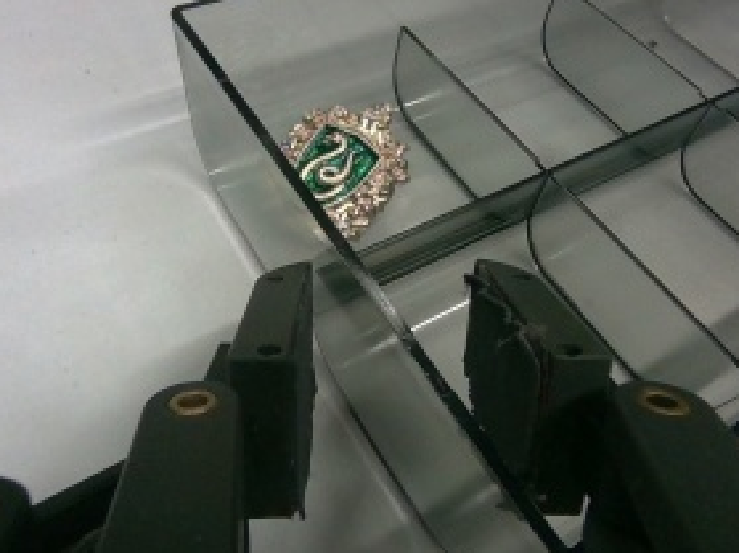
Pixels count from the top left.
Seen from the camera, of pixel (621, 271) and pixel (565, 474) the further one is pixel (621, 271).
Pixel (573, 424) and pixel (144, 305) are 3.8 inches apart.
The depth of pixel (242, 522) is 1.9 inches.
Pixel (565, 474) and pixel (621, 271) sit about 2.6 inches from each other.
Pixel (573, 424) has a depth from the camera of 2.7 inches.
